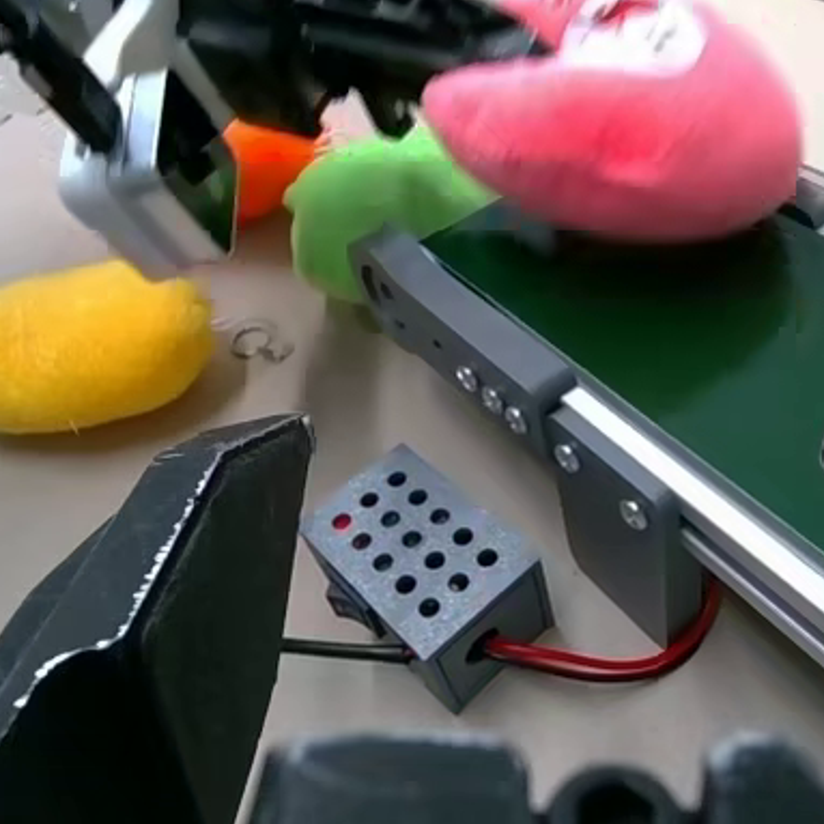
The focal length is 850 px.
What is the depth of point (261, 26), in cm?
22.6
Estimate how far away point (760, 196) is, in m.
0.213
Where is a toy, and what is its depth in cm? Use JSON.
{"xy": [82, 347], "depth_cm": 28.3}
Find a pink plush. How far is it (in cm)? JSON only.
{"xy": [652, 132], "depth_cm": 19.8}
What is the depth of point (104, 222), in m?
0.221
